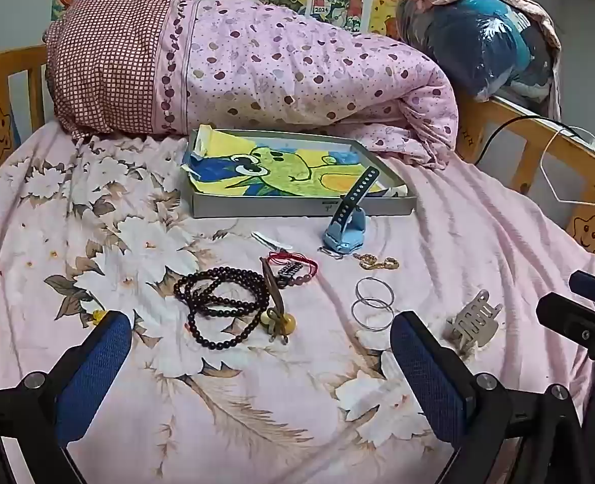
<question>checking depth order, the bed near column 2, row 269 or the spot at column 426, row 76 nearer the camera?</question>
<answer>bed near column 2, row 269</answer>
<question>Checking: how far is the bed near column 2, row 269 from the spot at column 284, row 74 (mm)? Just the number.</question>
<answer>543</answer>
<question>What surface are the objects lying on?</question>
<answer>They are lying on a bed covered with a pink floral sheet.</answer>
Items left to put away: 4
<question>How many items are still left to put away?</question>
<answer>4 items</answer>
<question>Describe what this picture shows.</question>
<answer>Gripper fingers reach over a bed where a dark beaded string, bracelets, silver-coloured rings and a hair clip lie in front of a shallow grey tray with a colourful cartoon picture in it.</answer>
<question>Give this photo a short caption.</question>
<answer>Jewellery and accessories on a bed</answer>
<question>Work out how far the spot at column 226, row 17 is from the spot at column 171, row 244. Give it in mm. Just the number.</question>
<answer>515</answer>
<question>Farther one, the spot at column 171, row 244 or the spot at column 484, row 170?</question>
<answer>spot at column 484, row 170</answer>
